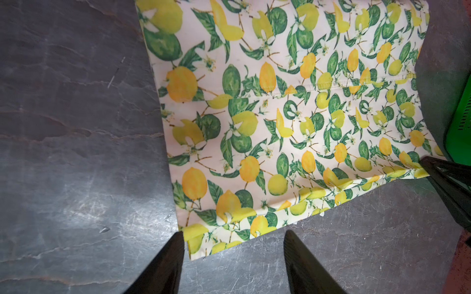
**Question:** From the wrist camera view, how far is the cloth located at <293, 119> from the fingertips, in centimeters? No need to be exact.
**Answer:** 13 centimeters.

